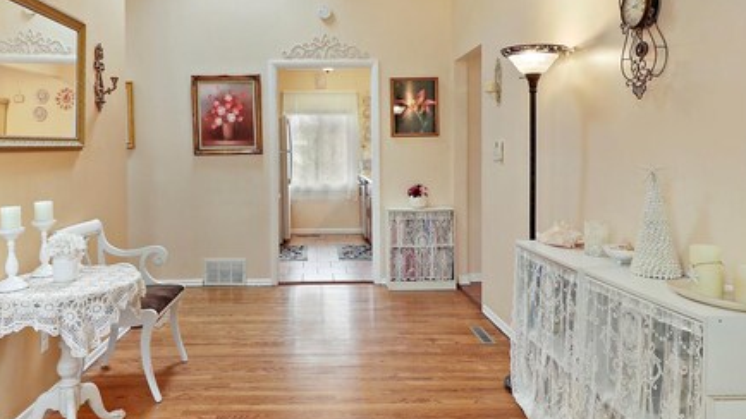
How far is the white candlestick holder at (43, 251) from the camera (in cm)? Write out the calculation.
Opposite edges: (45, 221), (44, 278)
Real size ≈ 27.8 cm
Apparent size = √((45 - 44)² + (278 - 221)²) = 57 px
Focal length ≈ 490 px
Distance = focal length × real size / apparent size = 490 × 27.8 / 57 = 239.0 cm
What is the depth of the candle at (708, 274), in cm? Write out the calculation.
Opposite edges: (708, 244), (710, 297)
Real size ≈ 17.1 cm
Apparent size = √((710 - 708)² + (297 - 244)²) = 53 px
Distance = focal length × real size / apparent size = 490 × 17.1 / 53 = 158.1 cm
